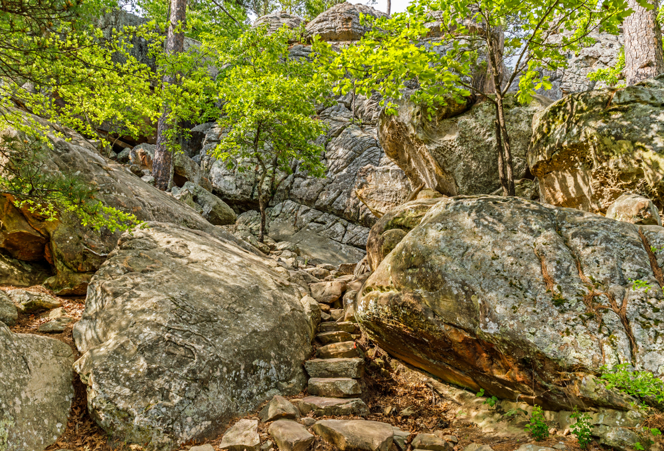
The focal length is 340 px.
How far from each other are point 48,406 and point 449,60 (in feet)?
27.7

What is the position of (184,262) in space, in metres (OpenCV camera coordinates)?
(-2.69, 0.68, 6.19)

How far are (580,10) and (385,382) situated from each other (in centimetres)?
771

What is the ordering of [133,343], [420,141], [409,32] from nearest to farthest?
[133,343]
[409,32]
[420,141]

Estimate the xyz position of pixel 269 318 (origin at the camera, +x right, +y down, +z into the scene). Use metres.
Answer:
(-1.07, 1.59, 5.80)

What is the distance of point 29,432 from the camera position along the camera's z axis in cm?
358

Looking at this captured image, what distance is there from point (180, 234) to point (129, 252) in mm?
1385

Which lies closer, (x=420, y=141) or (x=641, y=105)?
(x=641, y=105)

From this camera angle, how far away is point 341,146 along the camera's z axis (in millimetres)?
20219

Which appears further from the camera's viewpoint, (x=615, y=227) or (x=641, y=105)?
(x=641, y=105)

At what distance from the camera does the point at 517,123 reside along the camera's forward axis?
9008 millimetres

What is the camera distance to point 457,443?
4305mm

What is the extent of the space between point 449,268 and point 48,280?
754cm

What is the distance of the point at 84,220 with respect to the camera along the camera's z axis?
4469 millimetres

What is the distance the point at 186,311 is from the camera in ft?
16.7

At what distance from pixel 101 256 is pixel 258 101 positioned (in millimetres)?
9019

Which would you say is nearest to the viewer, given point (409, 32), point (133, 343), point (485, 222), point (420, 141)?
point (133, 343)

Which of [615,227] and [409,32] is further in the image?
[409,32]

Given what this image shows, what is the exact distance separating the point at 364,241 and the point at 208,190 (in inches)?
397

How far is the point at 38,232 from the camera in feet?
21.4

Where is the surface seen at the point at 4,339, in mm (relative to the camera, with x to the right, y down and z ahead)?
(-3884, 1356, 4031)

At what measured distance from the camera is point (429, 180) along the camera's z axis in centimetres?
1083

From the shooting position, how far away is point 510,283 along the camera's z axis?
15.8ft
